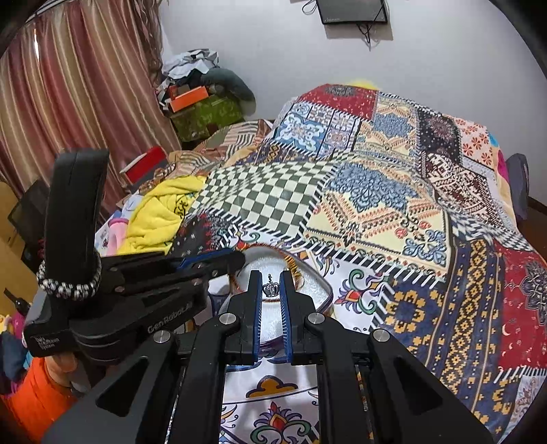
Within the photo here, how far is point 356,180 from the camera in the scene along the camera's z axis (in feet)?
0.854

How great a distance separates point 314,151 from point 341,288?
0.387m

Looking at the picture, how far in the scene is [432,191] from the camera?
281mm

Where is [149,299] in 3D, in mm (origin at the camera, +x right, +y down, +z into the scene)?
(-68, 43, 103)

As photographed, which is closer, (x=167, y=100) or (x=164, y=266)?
(x=164, y=266)

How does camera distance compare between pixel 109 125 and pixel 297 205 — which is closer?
pixel 297 205

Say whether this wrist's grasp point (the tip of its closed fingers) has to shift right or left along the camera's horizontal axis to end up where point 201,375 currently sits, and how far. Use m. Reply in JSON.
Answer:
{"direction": "left", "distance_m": 0.021}

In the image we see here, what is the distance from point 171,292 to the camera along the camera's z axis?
110mm

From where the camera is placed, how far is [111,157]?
4.291 feet

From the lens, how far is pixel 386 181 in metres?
0.257

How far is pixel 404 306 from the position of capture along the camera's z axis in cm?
15.9

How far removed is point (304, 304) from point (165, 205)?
1.562ft

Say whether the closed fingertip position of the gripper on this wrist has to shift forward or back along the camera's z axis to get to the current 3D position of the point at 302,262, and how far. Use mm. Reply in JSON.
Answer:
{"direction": "forward", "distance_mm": 59}

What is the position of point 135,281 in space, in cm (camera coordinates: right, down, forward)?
(-10.4, 4.5, 14.0)

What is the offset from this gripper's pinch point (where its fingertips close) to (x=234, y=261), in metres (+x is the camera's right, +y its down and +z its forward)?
(-0.028, -0.007, 0.044)

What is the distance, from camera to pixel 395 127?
468 mm

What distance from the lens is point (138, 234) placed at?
17.57 inches

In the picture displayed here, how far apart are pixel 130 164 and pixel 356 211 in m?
1.251

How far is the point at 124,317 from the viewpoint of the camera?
0.264ft

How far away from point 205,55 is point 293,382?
1.816m

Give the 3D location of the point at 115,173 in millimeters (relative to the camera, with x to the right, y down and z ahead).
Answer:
(-1253, -431, 1371)

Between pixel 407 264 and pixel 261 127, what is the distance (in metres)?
0.960

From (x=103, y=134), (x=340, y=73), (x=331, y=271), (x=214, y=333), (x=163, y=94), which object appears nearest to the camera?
(x=214, y=333)

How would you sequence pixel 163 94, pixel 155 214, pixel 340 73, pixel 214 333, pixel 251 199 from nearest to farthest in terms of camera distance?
pixel 214 333, pixel 251 199, pixel 155 214, pixel 340 73, pixel 163 94

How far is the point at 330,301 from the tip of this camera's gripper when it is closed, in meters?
0.067

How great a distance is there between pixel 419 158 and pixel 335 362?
0.547 metres
